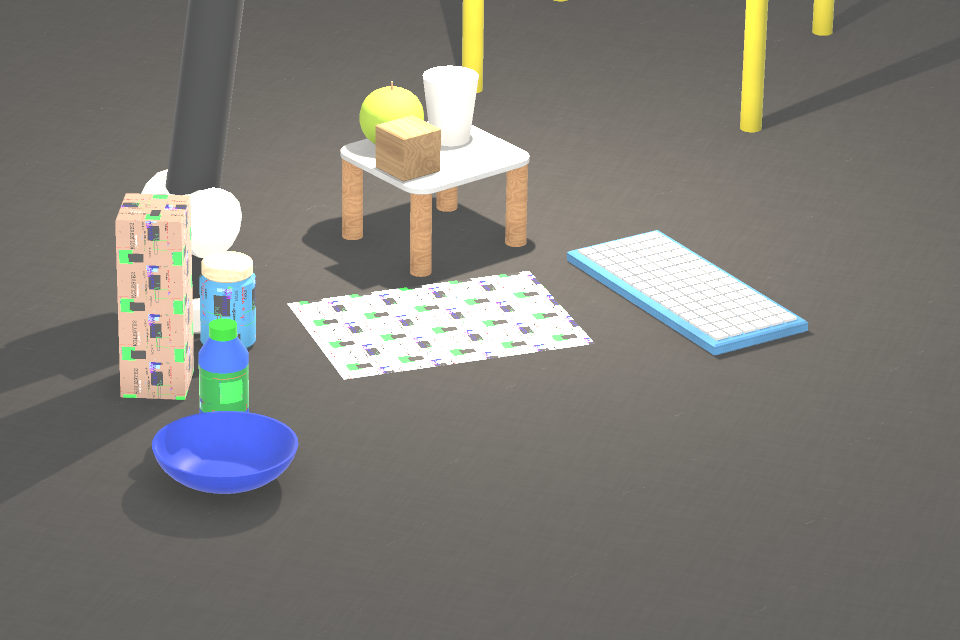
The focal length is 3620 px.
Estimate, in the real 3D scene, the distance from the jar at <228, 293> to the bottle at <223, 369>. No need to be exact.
roughly 0.2 m
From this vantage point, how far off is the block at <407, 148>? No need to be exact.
roughly 4.2 m
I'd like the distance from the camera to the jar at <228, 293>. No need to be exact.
roughly 4.0 m
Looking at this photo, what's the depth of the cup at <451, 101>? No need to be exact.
roughly 4.3 m
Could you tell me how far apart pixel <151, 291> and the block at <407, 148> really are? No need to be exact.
roughly 0.4 m
